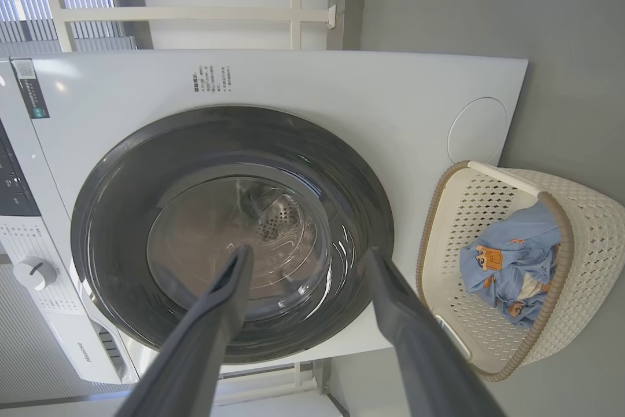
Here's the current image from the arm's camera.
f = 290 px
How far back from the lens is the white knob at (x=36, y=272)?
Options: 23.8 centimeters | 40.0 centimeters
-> 40.0 centimeters
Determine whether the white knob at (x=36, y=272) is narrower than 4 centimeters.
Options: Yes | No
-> No
